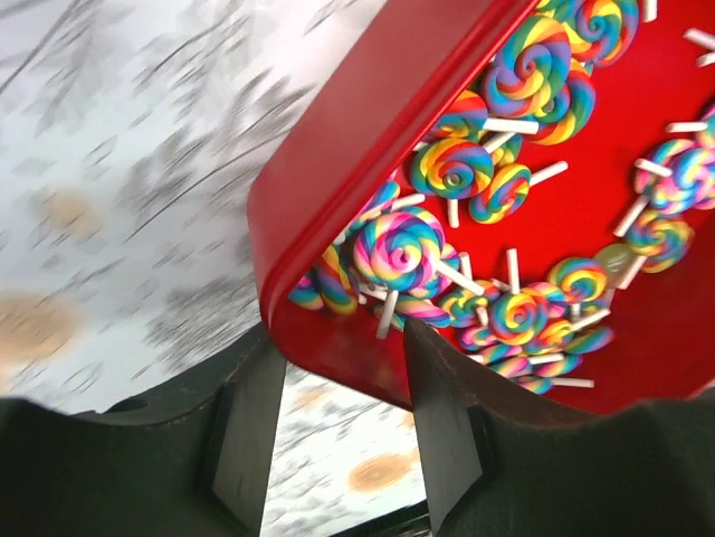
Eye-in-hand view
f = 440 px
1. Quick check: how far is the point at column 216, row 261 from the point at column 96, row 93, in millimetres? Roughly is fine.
63 millimeters
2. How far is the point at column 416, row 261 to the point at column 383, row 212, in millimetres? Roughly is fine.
20 millimeters
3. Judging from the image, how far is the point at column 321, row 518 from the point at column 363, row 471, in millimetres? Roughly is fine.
54 millimeters
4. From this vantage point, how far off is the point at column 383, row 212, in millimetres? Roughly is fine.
151 millimeters
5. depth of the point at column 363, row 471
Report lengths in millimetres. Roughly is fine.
262 millimeters
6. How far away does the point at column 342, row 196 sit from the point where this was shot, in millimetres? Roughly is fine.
91 millimeters
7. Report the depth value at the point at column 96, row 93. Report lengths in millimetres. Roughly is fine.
119 millimeters
